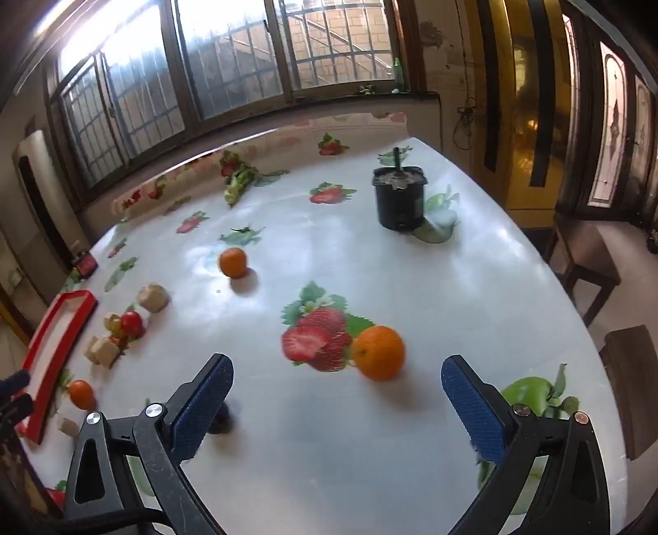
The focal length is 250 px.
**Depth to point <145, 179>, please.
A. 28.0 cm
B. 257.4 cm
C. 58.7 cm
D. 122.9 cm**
D

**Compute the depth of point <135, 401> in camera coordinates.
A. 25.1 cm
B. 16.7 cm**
B

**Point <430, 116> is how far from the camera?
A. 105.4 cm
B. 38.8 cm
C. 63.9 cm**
A

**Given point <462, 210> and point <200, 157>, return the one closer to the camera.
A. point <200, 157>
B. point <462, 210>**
B

